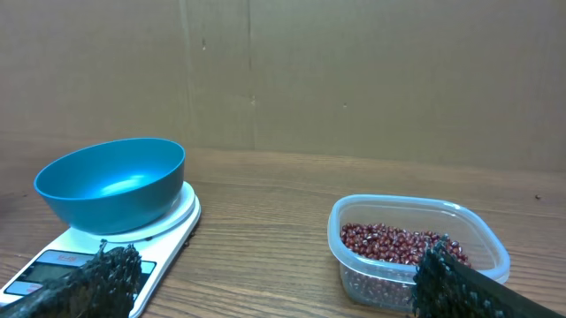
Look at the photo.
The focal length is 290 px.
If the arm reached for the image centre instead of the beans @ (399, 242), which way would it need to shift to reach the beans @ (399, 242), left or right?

Right.

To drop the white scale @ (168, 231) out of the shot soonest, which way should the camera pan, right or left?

Right.

